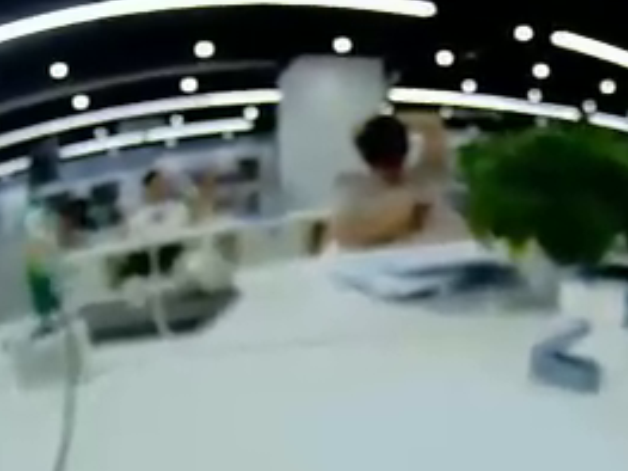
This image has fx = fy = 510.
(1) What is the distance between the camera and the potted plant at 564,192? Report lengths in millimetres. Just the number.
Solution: 607
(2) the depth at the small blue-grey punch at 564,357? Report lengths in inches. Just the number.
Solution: 16.0
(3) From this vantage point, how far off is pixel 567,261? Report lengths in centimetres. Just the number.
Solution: 64.0
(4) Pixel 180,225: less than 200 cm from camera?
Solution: no
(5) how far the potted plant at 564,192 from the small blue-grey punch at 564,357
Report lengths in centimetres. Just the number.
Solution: 28.1
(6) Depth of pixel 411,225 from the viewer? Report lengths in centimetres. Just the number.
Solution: 184.9
